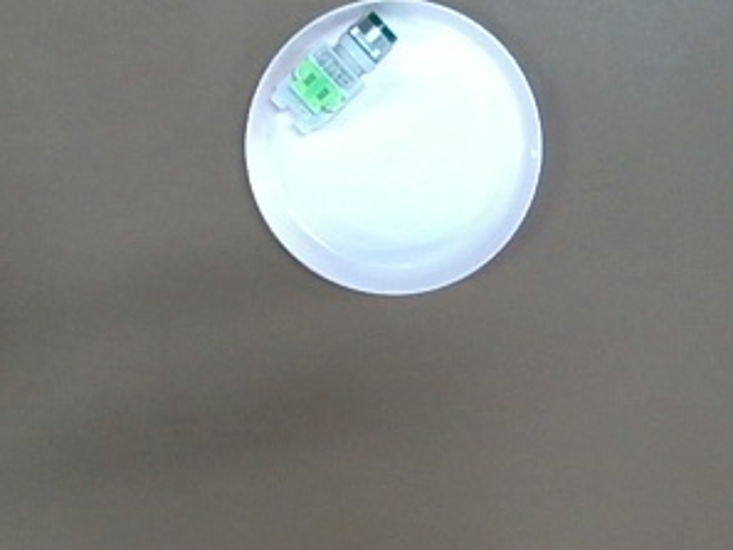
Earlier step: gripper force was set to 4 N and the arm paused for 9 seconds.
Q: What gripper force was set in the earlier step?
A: 4 N
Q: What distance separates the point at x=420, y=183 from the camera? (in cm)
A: 60.8 cm
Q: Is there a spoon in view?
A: No, there is no spoon in view.
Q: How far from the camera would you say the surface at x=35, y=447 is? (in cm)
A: 66.1 cm
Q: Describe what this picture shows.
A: A round white plate sits on a plain brownish surface, with a small grey and bright green device lying near the plate's upper left edge.
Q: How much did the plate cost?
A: I can't tell the plate's price from a photo.
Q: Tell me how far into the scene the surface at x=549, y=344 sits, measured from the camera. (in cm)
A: 62.2 cm
